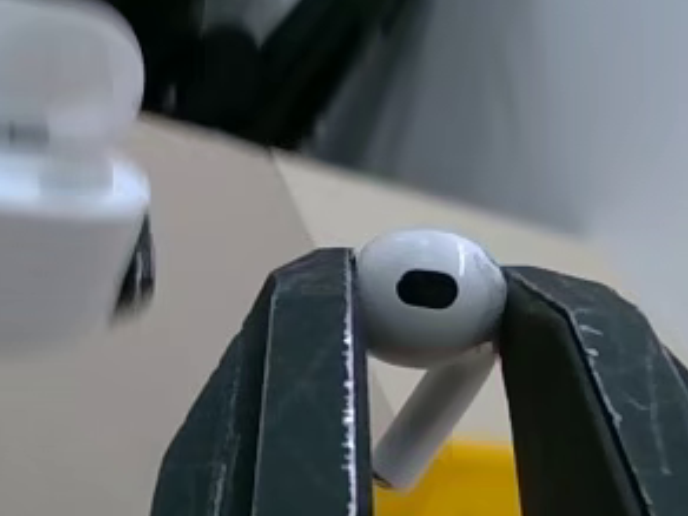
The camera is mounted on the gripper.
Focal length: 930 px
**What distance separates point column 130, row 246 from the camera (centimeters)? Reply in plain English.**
The range from the camera to point column 130, row 246 is 13.7 centimeters.

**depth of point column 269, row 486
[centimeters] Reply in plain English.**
The distance from the camera to point column 269, row 486 is 6.1 centimeters.

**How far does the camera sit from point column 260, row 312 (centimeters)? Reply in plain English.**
The camera sees point column 260, row 312 at a depth of 8.2 centimeters.

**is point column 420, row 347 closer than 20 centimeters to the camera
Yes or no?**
yes

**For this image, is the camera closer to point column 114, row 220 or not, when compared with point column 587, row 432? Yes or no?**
no

